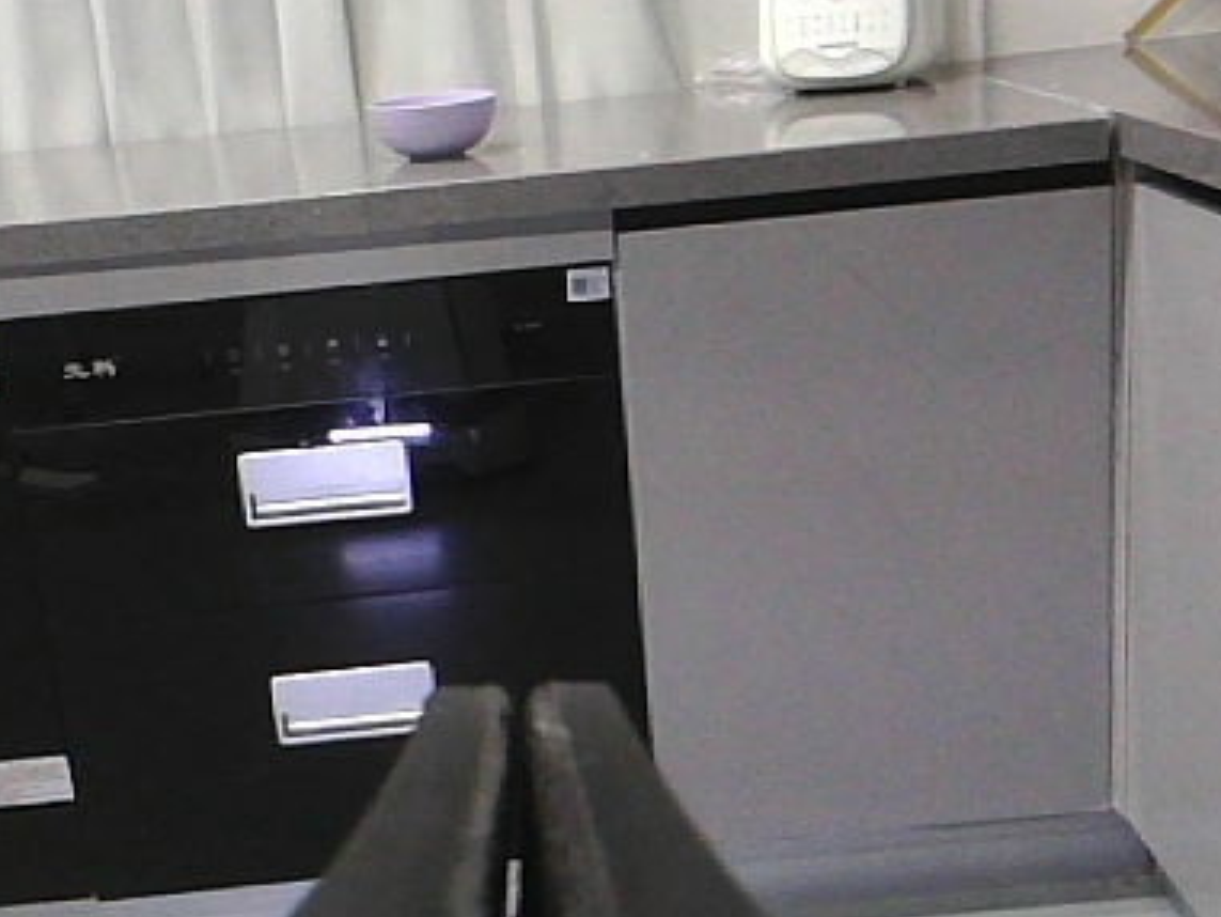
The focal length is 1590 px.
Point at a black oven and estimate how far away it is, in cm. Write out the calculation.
Position in the image: (322, 504)
Endpoints: (45, 610), (631, 549)
Size in the image = √((631 − 45)² + (610 − 549)²) = 589 px
Actual size ≈ 55.5 cm
Depth = focal length × actual size ÷ size in the image = 1590 × 55.5 ÷ 589 = 149.8 cm
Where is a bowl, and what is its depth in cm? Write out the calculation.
Position in the image: (431, 126)
Endpoints: (378, 132), (492, 119)
Size in the image = √((492 − 378)² + (132 − 119)²) = 115 px
Actual size ≈ 11.5 cm
Depth = focal length × actual size ÷ size in the image = 1590 × 11.5 ÷ 115 = 159.0 cm
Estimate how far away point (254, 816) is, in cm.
158.3
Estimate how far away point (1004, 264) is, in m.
1.418
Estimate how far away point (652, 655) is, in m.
1.534
